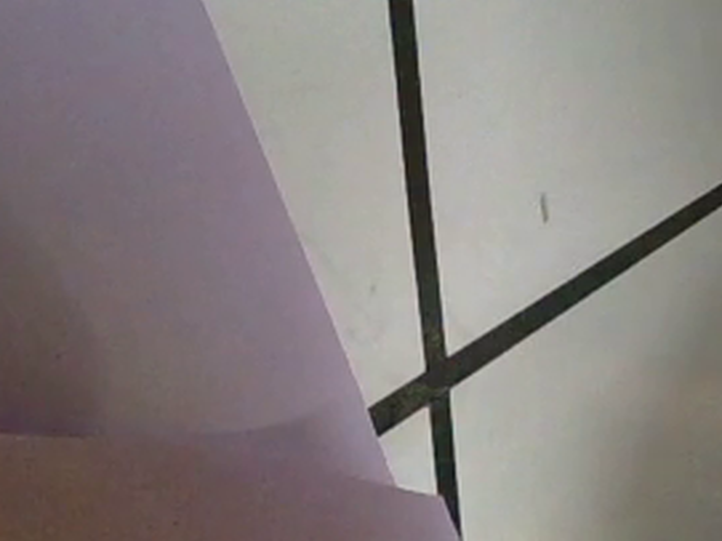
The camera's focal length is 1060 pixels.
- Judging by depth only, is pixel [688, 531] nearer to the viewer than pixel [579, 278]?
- Nope.
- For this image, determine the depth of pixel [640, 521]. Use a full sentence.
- Pixel [640, 521] lies at roughly 6.6in from the camera.
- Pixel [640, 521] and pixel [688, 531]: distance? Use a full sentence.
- The real-world distance between pixel [640, 521] and pixel [688, 531] is approximately 0.9in.
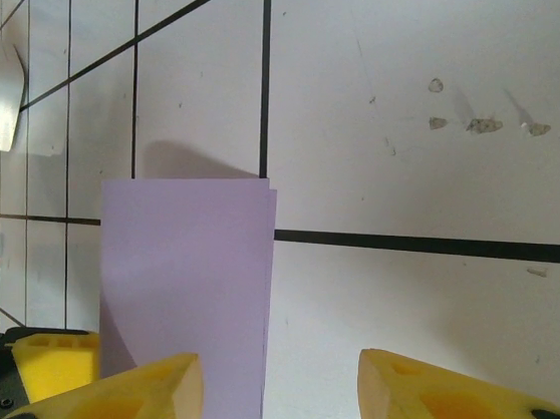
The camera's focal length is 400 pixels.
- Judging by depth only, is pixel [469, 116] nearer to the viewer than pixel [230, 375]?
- Yep.
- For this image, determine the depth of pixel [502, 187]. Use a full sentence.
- Pixel [502, 187] lies at roughly 3.7in from the camera.
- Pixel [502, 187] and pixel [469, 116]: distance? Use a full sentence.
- The real-world distance between pixel [502, 187] and pixel [469, 116] is approximately 0.8in.
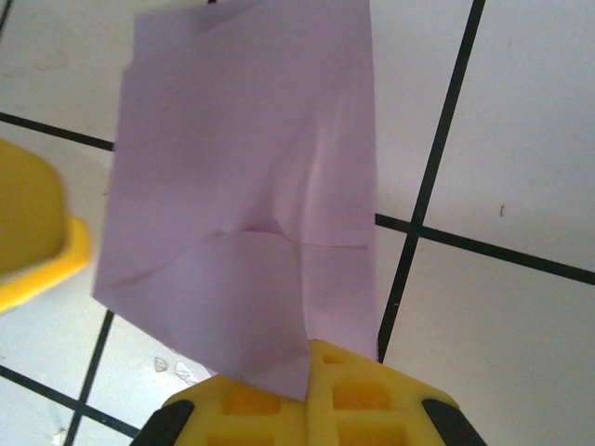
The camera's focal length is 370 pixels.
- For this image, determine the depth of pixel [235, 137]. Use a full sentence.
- Pixel [235, 137] lies at roughly 5.5in from the camera.
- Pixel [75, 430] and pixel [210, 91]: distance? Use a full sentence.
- The real-world distance between pixel [75, 430] and pixel [210, 91] is approximately 5.5in.
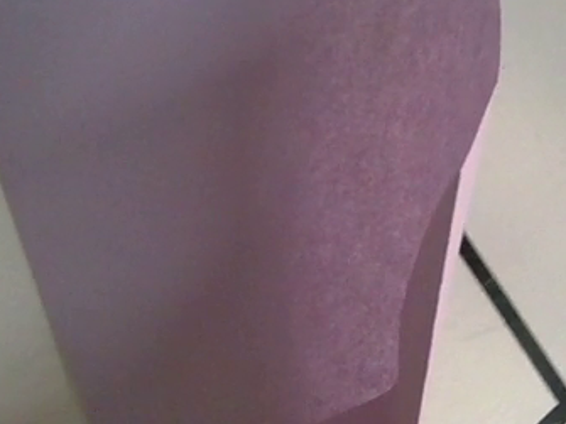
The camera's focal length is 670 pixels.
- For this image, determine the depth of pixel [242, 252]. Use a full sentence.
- Pixel [242, 252] lies at roughly 4.7in from the camera.
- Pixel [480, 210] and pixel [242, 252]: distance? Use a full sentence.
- The real-world distance between pixel [480, 210] and pixel [242, 252] is approximately 2.0in.
